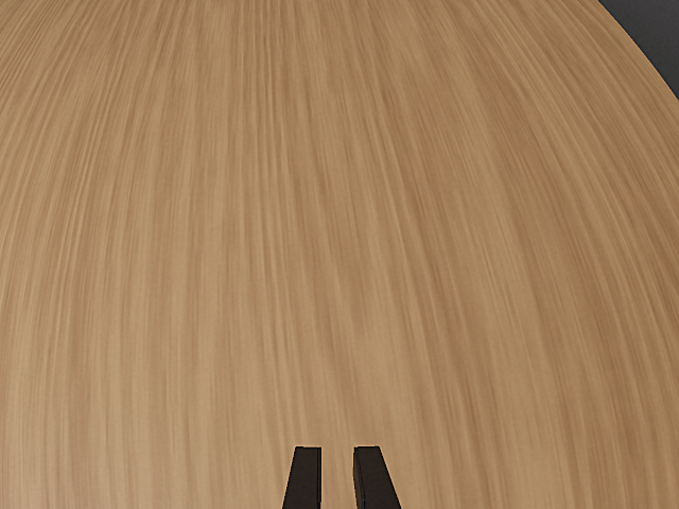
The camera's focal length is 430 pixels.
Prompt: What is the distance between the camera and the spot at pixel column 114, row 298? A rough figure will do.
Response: 9 in

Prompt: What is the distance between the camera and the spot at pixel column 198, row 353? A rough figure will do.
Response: 8 in

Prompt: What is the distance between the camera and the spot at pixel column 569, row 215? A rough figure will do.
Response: 9 in

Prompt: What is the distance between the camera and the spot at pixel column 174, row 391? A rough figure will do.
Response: 8 in

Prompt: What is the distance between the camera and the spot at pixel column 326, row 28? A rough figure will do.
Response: 12 in

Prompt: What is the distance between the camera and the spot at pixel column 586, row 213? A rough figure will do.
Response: 9 in

